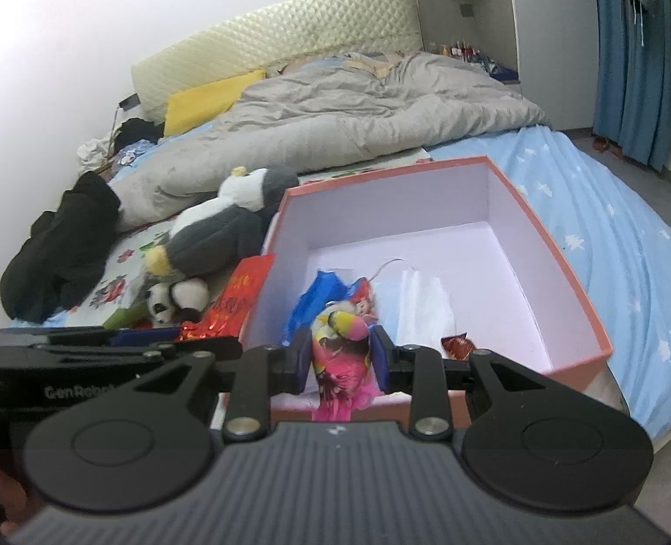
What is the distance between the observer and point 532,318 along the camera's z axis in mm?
336

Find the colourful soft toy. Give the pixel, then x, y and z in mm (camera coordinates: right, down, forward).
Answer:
(342, 348), at (3, 32, 133)

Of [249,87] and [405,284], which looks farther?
[249,87]

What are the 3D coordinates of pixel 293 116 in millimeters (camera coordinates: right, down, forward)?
(-127, -471, 887)

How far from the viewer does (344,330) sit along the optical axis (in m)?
0.136

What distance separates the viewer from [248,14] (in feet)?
4.545

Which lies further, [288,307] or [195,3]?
[195,3]

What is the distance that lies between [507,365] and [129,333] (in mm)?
200

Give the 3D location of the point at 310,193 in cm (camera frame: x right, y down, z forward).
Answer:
(-3.8, -11.8, 47.0)

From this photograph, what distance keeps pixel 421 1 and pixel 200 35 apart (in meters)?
1.362

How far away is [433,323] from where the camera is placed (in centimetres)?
36.7

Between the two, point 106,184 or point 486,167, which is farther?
point 106,184

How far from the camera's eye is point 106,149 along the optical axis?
1525 millimetres

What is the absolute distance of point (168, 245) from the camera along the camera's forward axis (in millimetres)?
454

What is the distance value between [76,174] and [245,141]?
5.441ft

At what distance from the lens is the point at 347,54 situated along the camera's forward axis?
3.593ft

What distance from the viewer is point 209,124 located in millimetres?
1480

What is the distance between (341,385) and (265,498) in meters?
0.087
